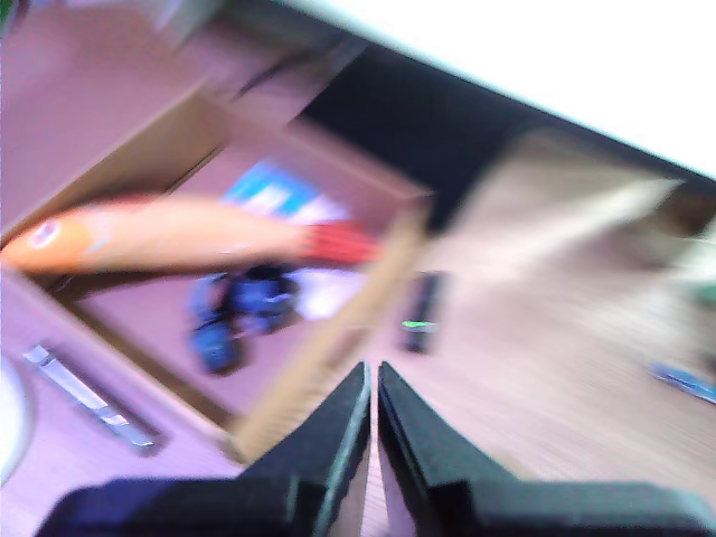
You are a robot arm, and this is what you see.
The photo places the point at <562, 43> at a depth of 30.9 cm.
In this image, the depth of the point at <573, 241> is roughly 44.4 cm.
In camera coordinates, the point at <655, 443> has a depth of 35.4 cm.
